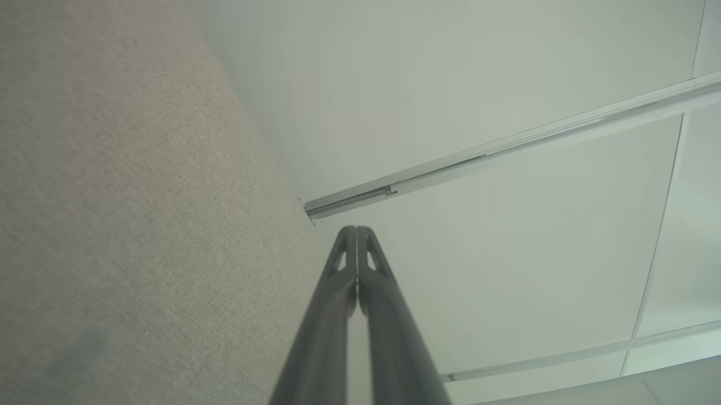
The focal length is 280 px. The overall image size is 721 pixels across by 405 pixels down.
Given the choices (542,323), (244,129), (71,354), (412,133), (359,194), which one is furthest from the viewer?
(542,323)

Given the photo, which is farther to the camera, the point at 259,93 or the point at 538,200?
the point at 538,200

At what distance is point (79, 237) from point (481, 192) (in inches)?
31.34

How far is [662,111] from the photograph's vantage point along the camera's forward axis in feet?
2.056

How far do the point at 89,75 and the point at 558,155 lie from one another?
867 millimetres

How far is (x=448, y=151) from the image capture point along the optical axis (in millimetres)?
712

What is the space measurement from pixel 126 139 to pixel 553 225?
3.148 feet

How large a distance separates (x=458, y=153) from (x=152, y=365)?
2.369 feet

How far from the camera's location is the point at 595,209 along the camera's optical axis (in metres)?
0.771

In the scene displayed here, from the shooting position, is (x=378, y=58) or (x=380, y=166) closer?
(x=378, y=58)

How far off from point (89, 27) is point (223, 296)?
20.7 centimetres

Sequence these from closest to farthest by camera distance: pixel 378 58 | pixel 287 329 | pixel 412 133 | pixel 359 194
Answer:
pixel 287 329 → pixel 378 58 → pixel 412 133 → pixel 359 194

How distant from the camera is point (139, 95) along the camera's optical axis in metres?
0.193

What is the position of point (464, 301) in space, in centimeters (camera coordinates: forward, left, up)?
(98.5, -36.9, -30.2)

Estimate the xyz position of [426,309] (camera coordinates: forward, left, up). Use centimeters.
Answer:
(101.9, -24.0, -34.3)

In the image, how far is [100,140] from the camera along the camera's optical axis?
0.513 feet

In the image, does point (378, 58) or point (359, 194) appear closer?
point (378, 58)

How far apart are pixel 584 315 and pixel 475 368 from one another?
491 millimetres

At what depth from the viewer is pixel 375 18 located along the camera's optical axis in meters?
0.544

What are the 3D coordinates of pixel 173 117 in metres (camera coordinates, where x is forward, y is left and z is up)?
(0.220, 0.154, 0.082)

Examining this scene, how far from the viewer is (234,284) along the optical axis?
229 mm

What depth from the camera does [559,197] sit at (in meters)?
0.758

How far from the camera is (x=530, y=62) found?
1.938 ft
